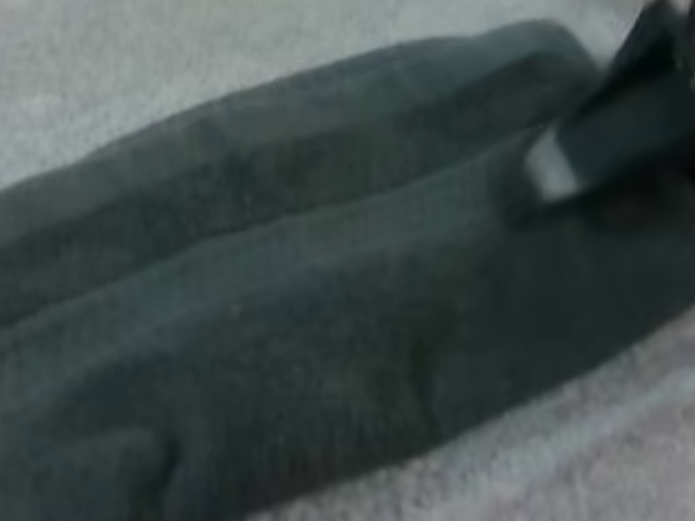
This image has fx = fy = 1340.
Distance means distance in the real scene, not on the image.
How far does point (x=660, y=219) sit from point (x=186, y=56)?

About 176 millimetres apart.

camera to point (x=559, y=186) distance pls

I'd say 441 millimetres.

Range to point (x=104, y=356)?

About 402 millimetres.

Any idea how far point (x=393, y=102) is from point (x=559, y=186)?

I'd say 73 millimetres.

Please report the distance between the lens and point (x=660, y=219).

The camera is 471 millimetres from point (x=660, y=219).

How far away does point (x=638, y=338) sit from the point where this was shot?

451 millimetres or so.

